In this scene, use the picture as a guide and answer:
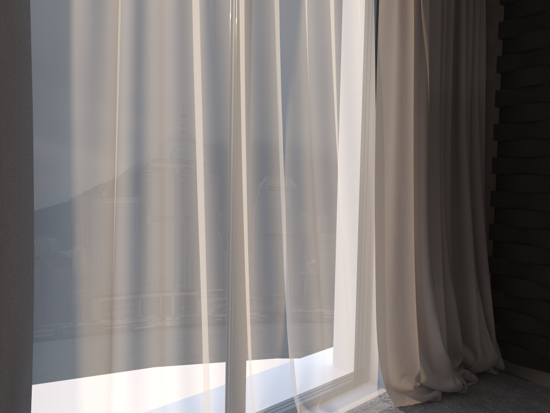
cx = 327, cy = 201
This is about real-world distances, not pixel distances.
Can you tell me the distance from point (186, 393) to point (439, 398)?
1.40m

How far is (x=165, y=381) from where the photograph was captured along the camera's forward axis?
160 centimetres

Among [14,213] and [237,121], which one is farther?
[237,121]

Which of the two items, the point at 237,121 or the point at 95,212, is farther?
the point at 237,121

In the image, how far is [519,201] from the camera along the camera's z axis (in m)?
2.74

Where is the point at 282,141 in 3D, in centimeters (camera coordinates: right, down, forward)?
(-17, -23, 182)

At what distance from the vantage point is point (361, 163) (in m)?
2.21

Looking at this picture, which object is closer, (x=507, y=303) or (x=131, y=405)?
(x=131, y=405)

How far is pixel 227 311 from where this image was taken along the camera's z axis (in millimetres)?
1726

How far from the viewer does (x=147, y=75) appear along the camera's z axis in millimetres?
1454

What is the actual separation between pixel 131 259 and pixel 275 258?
541 millimetres

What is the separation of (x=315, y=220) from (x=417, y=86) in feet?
3.01

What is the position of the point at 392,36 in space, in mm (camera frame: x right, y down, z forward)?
(313, -787, 2258)

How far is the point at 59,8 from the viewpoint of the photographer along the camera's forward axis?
1.29m

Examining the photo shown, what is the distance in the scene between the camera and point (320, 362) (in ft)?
6.83

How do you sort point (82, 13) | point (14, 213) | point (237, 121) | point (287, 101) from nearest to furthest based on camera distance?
point (14, 213), point (82, 13), point (237, 121), point (287, 101)

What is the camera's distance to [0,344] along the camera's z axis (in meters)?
1.14

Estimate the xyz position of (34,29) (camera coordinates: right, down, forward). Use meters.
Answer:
(-0.77, -0.45, 1.24)

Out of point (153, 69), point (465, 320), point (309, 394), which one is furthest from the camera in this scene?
point (465, 320)

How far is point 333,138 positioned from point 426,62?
2.40ft

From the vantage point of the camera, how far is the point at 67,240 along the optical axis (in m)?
1.34

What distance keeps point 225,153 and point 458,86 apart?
1587 millimetres

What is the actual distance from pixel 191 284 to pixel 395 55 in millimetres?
1486
